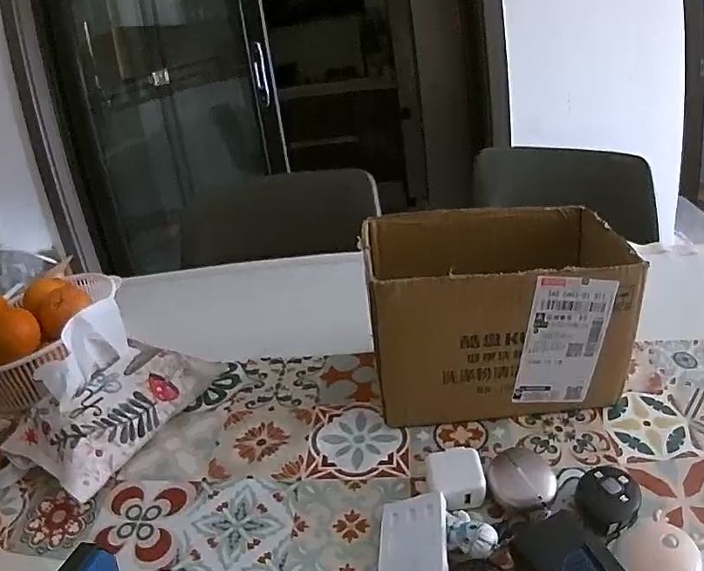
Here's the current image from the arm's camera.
<question>Where in the image do you see a white adapter, and how far from the camera (in inches)?</question>
<answer>[413, 543], 13.2in</answer>
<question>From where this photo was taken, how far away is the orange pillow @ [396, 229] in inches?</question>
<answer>No orange pillow visible</answer>
<question>Please determine how far apart the spot at [296, 249] and the floral tissue pouch @ [111, 418] are. [inches]</question>
<answer>20.0in</answer>
<question>Find an open cardboard box and give the pixel.</question>
<answer>[502, 314]</answer>
<question>The spot at [252, 7] — depth in inches?</question>
<answer>59.4in</answer>
<question>Tell me how far it is between the spot at [194, 13] and the spot at [453, 95]. [inches]</question>
<answer>34.8in</answer>
